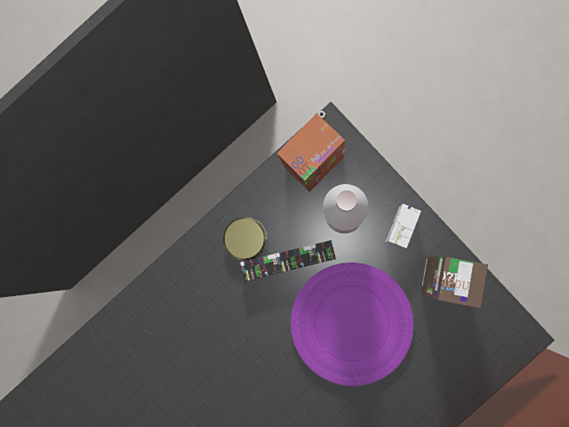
Distance from the spot at (459, 214) to the box at (454, 280), in cm?
115.2
Check whether the distance from the camera to the can at (244, 238) is below 70 cm.
no
What depth does the camera see the box at (454, 280) at, in cm?
96.0
dist the spot at (484, 315) to the bottle at (346, 205), in cm?
44.4
What's the z-distance of the bottle at (346, 205) from the camera, in cm?
88.8
